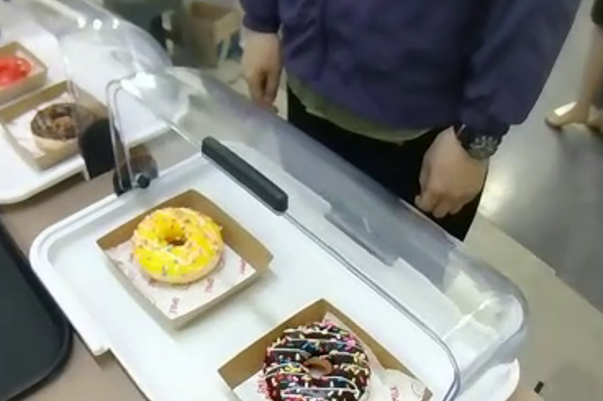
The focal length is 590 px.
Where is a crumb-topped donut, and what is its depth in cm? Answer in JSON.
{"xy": [318, 365], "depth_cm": 50.9}
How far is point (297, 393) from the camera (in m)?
0.481
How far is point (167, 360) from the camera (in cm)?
54.7
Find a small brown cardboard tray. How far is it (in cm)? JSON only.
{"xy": [244, 257], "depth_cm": 61.8}
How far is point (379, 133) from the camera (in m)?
0.804
